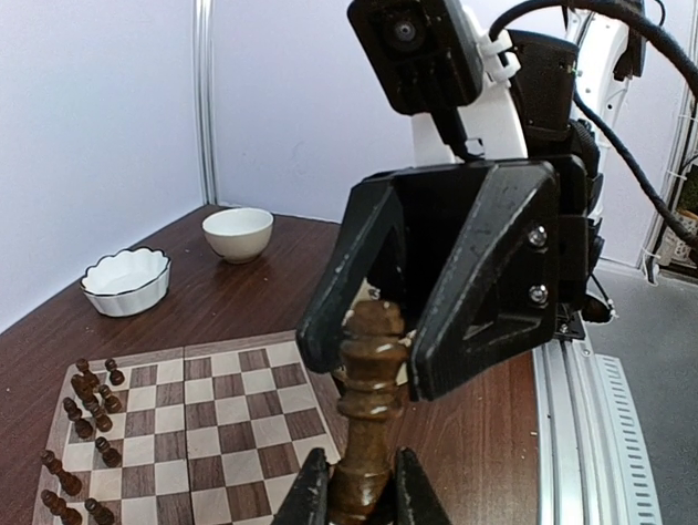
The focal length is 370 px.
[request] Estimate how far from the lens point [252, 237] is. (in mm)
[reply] 550mm
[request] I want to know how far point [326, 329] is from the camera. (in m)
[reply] 0.105m
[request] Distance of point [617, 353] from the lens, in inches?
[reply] 15.7in
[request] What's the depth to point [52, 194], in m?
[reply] 0.479m
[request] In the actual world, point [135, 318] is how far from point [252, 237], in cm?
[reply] 21.1cm
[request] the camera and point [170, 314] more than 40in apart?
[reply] no
